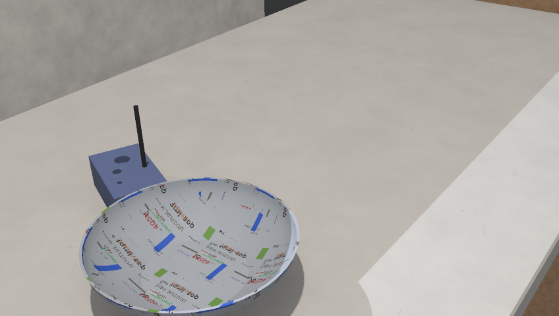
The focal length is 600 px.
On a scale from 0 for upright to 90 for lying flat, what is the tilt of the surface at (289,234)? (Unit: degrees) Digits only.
33
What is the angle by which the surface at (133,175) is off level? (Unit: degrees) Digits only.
0
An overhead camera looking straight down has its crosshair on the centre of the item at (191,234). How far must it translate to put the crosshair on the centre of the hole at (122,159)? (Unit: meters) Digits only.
0.15
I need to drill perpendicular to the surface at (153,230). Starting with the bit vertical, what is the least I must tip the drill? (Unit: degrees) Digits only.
36
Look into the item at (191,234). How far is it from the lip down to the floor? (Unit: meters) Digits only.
0.04
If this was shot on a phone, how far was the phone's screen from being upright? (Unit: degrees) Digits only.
30
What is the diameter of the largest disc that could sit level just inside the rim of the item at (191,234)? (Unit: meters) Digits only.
0.15
